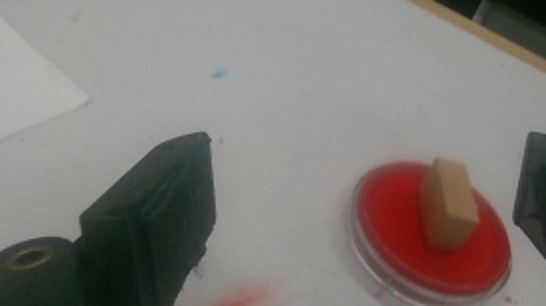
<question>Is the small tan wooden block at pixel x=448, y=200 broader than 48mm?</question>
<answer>no</answer>
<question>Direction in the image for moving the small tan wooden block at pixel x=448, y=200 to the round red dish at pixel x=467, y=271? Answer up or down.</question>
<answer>down</answer>
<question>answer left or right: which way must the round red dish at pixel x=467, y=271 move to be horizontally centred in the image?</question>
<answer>left</answer>
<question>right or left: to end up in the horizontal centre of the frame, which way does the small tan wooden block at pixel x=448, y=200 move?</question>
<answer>left</answer>
